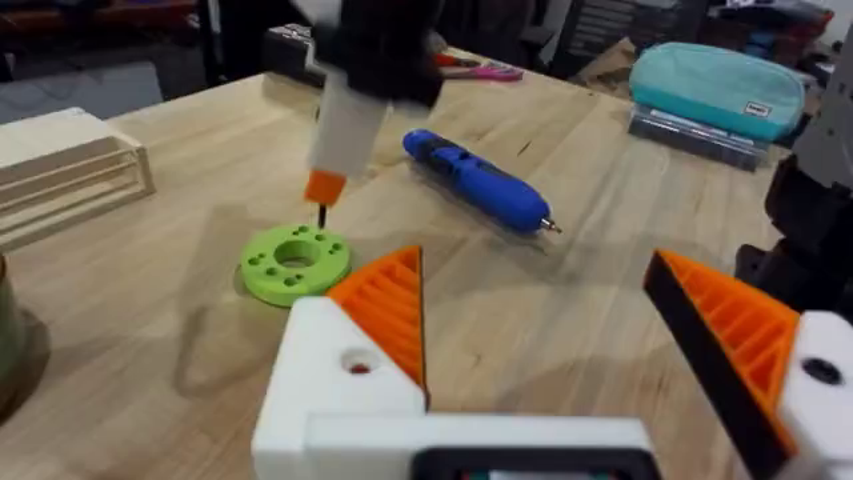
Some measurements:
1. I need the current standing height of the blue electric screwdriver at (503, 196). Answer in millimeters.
Approximately 42 mm.
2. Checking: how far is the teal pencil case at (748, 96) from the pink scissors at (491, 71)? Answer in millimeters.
Approximately 401 mm.
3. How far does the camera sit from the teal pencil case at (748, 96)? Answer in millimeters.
Approximately 704 mm.
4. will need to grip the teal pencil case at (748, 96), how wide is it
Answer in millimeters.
Approximately 114 mm.
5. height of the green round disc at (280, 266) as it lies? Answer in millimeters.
Approximately 21 mm.
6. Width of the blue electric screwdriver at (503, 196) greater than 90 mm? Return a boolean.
False
